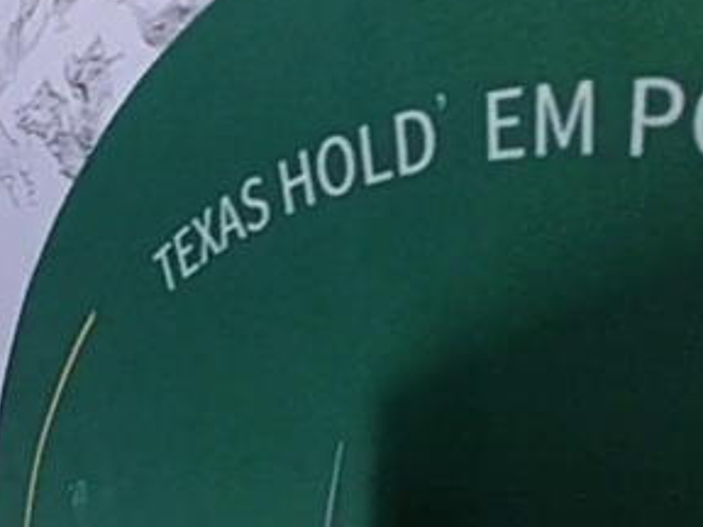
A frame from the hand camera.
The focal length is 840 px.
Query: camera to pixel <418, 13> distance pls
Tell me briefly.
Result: That's 13.3 cm.
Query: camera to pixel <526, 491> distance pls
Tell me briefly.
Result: That's 11.7 cm.
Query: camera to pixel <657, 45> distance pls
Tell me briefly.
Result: That's 10.3 cm.
